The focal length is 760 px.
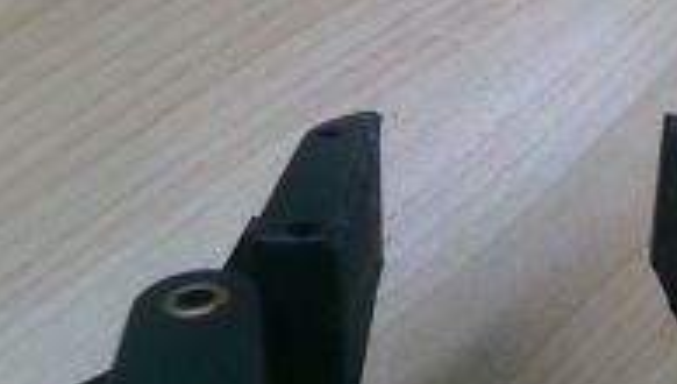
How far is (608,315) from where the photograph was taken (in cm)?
13.3

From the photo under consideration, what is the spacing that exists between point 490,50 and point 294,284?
0.104m

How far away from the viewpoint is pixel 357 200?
8.6 centimetres

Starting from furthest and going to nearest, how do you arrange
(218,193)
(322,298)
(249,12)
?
(249,12) > (218,193) > (322,298)

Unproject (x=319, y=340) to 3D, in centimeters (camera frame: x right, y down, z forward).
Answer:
(-0.2, 1.5, 7.8)

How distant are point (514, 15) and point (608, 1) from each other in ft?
0.075

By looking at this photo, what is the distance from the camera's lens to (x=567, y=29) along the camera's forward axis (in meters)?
0.165

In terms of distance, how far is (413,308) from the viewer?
138 millimetres

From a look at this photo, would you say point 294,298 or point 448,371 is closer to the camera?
point 294,298

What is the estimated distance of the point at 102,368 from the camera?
0.139 meters

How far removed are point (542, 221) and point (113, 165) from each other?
0.281 feet

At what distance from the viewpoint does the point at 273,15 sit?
0.572ft

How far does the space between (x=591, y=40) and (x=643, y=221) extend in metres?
0.046

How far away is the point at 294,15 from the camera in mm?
174

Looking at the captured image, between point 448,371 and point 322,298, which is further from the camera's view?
point 448,371

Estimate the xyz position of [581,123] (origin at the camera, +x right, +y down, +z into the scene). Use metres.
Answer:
(0.051, -0.014, 0.152)

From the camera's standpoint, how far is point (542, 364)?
13.0 cm

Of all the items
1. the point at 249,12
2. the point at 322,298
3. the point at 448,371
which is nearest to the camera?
the point at 322,298

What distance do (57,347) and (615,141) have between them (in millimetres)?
112

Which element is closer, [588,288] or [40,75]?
[588,288]

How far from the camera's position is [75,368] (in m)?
0.140

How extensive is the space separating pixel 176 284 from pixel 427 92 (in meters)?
0.096

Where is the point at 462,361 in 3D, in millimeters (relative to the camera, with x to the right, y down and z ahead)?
(22, 29, 133)
